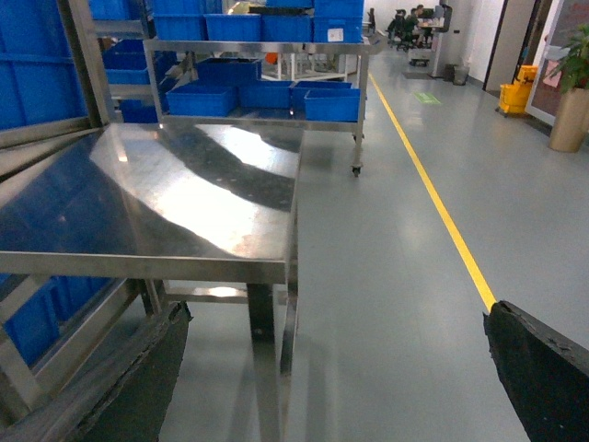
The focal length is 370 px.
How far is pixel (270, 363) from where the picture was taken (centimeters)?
That's 59.4 cm.

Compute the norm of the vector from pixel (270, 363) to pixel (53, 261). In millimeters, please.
It's about 345 mm.

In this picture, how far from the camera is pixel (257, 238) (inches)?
It's roughly 20.4 in from the lens.

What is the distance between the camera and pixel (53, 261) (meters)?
0.489 m, roughly.

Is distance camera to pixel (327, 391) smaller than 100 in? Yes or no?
Yes.

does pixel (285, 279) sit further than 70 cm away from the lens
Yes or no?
No.

